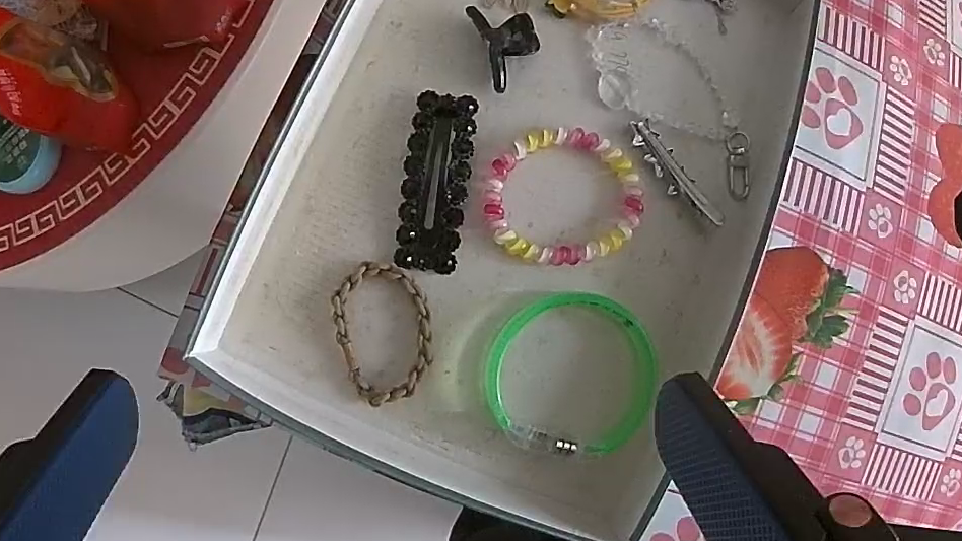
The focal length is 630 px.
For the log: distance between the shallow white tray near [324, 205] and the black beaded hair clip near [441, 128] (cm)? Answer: 6.3 centimetres
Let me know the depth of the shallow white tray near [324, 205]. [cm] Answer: 28.0 centimetres
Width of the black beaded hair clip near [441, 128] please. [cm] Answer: 2.8 centimetres
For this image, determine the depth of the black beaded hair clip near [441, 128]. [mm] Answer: 273 millimetres
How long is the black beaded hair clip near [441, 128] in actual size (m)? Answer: 0.078 metres
